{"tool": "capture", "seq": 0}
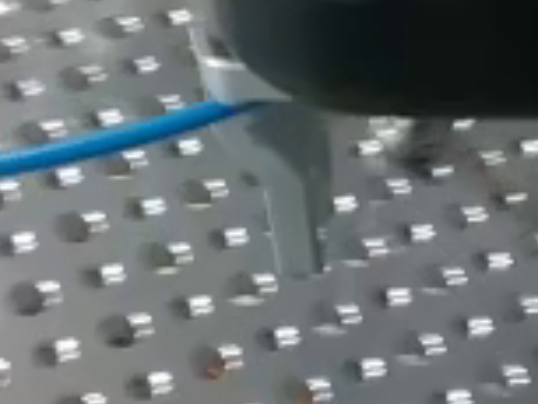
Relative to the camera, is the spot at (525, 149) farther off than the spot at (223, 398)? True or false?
true

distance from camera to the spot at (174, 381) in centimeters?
22.6 centimeters from the camera.

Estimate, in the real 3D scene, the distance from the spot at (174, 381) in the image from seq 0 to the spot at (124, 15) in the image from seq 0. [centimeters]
The distance is about 10.6 centimeters.

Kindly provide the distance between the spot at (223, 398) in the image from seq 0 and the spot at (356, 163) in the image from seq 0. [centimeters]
It comes to 7.1 centimeters.

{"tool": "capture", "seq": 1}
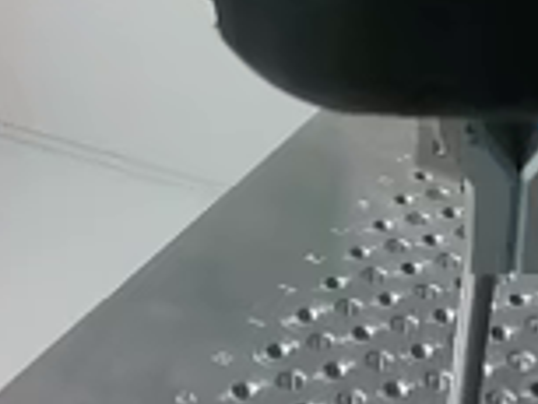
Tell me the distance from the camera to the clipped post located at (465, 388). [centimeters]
About 25.9 centimeters.

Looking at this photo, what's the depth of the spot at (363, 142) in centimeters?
44.6 centimeters, roughly.

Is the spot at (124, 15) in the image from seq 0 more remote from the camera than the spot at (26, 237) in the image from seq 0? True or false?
true

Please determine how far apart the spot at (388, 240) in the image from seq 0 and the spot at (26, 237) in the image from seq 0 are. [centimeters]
Approximately 8.1 centimeters.

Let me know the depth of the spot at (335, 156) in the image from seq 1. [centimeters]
Approximately 43.7 centimeters.

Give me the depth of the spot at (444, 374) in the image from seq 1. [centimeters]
32.6 centimeters from the camera.

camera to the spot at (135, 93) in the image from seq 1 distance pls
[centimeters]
About 159.8 centimeters.

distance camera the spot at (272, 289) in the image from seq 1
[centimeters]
Approximately 36.3 centimeters.

